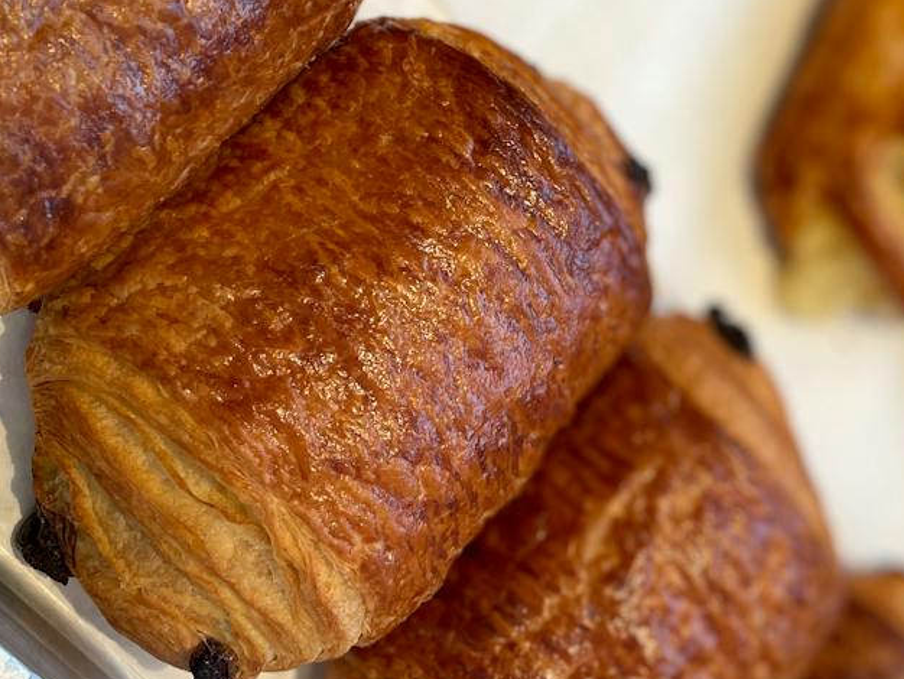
Need the closer of the brown crumbly pastry near column 331, row 354 and point column 725, row 161 to the camera. -> the brown crumbly pastry near column 331, row 354
camera to point column 332, row 288 distance pls -> 387 mm
What's the depth of point column 621, row 400 in this frame? -> 445 mm
How far does the camera sit from point column 728, row 506? -> 443 mm
Point column 332, row 288 and the brown crumbly pastry near column 331, row 354: distance? -> 11 mm
